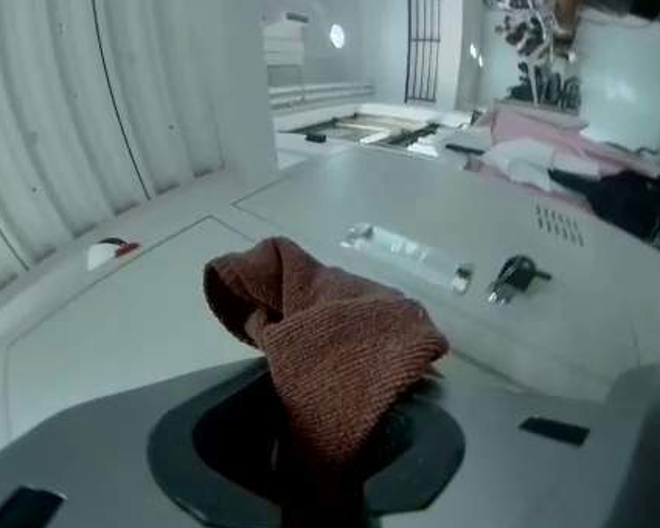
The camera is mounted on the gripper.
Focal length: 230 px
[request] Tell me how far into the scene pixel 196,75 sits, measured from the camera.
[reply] 0.872 m
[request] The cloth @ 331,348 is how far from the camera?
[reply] 0.073 m
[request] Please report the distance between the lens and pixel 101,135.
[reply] 0.660 m
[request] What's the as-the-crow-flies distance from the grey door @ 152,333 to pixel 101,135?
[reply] 1.204 m
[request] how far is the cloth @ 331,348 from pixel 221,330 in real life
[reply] 0.095 m
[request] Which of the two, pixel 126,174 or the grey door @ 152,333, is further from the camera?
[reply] pixel 126,174
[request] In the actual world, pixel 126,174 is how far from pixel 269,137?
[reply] 0.792 m
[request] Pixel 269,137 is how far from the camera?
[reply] 1.179 m
